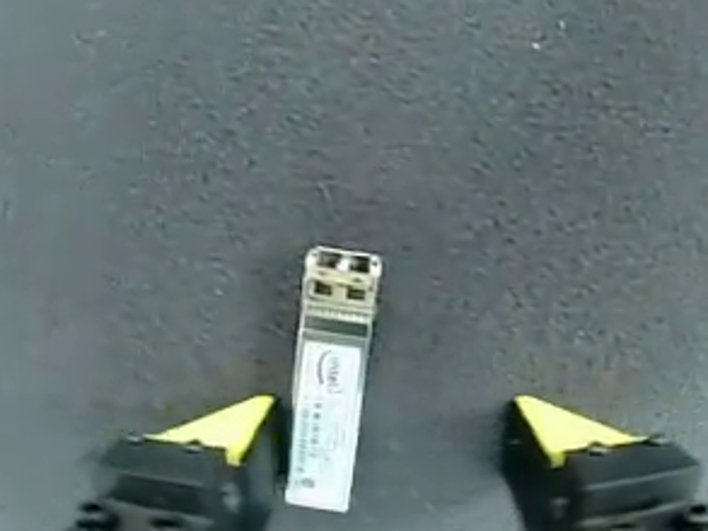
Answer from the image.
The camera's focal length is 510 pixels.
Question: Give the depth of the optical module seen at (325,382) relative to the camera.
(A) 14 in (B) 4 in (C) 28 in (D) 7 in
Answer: (B)

